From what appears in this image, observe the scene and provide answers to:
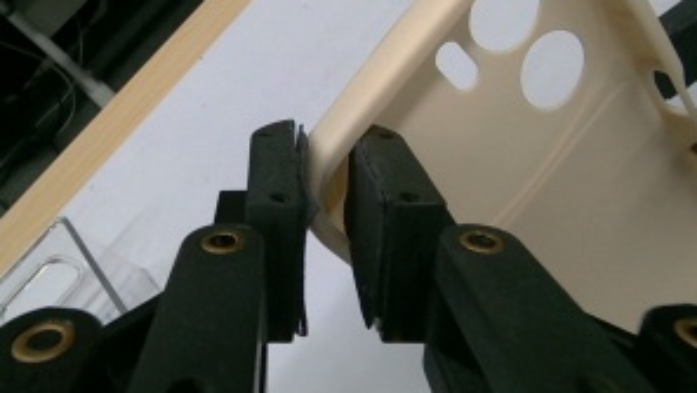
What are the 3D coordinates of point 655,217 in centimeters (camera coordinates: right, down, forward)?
(8.5, 0.6, 15.3)

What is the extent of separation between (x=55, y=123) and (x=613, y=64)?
1830 mm

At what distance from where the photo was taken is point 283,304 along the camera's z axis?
0.278ft

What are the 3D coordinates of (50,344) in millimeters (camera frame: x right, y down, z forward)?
(-35, 18, 58)

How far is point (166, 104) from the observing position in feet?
1.348

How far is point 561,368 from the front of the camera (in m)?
0.054

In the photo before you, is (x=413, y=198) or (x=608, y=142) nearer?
(x=413, y=198)

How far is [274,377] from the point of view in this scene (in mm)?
265

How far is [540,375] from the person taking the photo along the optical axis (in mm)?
53

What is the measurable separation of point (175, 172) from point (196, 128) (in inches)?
1.58

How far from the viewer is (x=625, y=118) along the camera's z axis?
127mm

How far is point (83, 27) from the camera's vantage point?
72.12 inches

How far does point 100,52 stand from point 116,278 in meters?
1.713

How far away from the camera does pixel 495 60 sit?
4.18 inches

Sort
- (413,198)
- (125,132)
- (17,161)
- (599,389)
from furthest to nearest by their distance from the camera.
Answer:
(17,161) → (125,132) → (413,198) → (599,389)

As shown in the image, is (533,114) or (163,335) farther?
(533,114)

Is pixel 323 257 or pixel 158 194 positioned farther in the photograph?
pixel 158 194

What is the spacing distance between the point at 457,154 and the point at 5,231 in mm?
470

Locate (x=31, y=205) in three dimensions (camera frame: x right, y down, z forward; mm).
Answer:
(-293, 9, 442)

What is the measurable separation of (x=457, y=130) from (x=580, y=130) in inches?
1.36

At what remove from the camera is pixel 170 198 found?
1.167ft

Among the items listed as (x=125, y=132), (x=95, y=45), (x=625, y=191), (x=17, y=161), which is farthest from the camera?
(x=95, y=45)

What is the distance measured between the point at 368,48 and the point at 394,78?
27.7 centimetres
